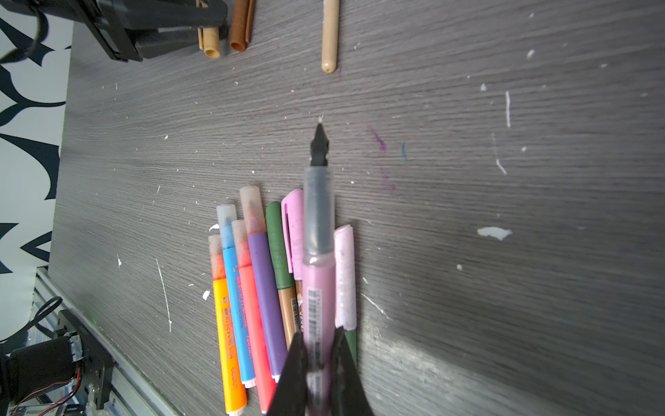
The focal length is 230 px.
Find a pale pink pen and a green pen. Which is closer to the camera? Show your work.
Pale pink pen: at (319, 298), depth ≈ 7.7 cm
Green pen: at (285, 280), depth ≈ 16.3 cm
Compare the depths: 7.7 < 16.3
Answer: pale pink pen
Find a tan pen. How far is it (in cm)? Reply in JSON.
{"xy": [331, 55], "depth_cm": 15.6}
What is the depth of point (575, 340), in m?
0.098
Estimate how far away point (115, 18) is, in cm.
16.9
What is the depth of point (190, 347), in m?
0.229
